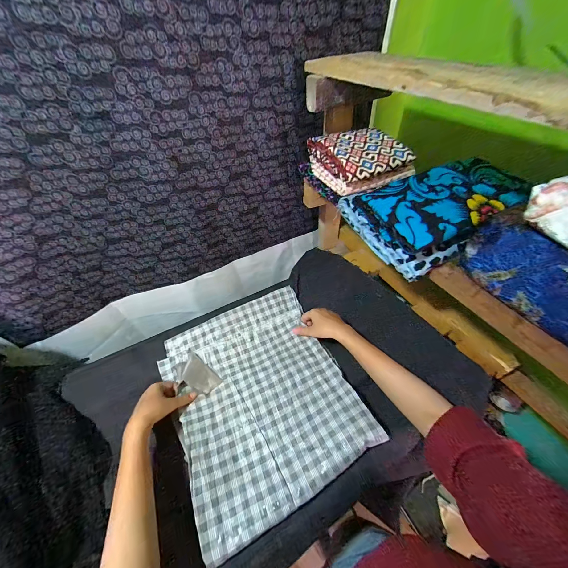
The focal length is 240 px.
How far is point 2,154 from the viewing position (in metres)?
0.411

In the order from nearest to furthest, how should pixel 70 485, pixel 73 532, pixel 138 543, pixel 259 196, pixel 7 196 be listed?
1. pixel 138 543
2. pixel 73 532
3. pixel 70 485
4. pixel 7 196
5. pixel 259 196

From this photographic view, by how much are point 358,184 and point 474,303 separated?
286 mm

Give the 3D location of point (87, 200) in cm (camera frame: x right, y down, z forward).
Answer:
(-40.8, -17.4, 50.5)

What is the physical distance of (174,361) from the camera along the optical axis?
0.529m

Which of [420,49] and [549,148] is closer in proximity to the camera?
[549,148]

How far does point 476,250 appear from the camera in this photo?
332 mm

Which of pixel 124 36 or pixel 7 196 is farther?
pixel 7 196

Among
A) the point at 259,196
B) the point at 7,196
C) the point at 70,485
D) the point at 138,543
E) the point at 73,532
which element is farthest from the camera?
the point at 259,196

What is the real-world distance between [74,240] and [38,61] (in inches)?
12.49

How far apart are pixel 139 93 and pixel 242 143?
0.699 feet

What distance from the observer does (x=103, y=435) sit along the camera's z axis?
0.465 metres

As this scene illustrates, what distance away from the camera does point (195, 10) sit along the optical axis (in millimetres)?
402

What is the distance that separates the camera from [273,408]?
45.0 centimetres

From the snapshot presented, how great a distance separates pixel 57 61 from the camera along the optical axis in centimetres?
36.8

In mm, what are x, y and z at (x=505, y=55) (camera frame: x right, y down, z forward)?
(448, -464, 494)

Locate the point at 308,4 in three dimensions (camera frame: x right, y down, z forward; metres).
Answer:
(0.045, -0.527, 0.460)

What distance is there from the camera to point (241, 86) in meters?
0.497

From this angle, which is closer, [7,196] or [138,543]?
[138,543]

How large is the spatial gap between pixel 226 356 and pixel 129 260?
366 millimetres

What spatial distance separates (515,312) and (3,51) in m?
0.787

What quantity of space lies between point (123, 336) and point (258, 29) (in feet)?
2.730

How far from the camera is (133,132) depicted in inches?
17.96
